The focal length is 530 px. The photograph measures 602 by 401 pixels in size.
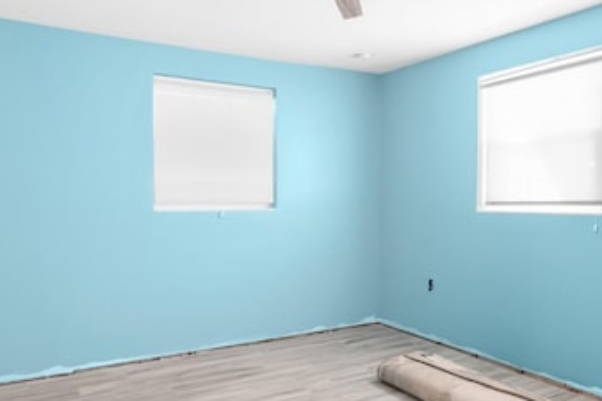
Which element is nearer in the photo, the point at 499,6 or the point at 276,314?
the point at 499,6

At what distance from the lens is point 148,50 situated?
457 cm

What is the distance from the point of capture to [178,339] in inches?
181

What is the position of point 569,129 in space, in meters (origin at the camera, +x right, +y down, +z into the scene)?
(1.94, -0.52, 3.59)

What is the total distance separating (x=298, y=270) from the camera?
510 cm

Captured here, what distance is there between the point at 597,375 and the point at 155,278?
3450 millimetres

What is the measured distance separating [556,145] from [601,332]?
1.38 meters

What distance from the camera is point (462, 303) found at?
4395mm

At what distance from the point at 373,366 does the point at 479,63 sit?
2619mm

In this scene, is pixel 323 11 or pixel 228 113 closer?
pixel 323 11

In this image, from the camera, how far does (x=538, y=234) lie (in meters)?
3.68

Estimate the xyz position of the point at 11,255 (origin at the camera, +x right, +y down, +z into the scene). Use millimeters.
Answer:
(-2019, 410, 4096)

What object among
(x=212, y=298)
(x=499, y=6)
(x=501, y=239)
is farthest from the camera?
(x=212, y=298)

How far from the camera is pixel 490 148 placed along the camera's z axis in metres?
4.26

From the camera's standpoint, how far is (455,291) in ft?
14.7

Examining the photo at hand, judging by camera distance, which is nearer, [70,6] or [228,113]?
[70,6]

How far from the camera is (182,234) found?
4650mm

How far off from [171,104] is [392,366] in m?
2.83

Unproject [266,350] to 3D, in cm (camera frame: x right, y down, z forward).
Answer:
(-28, 131, 460)

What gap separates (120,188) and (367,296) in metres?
2.58

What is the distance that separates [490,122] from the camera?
14.0ft

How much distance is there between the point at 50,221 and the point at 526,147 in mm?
3632

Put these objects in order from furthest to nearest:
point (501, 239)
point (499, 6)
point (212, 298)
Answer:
1. point (212, 298)
2. point (501, 239)
3. point (499, 6)
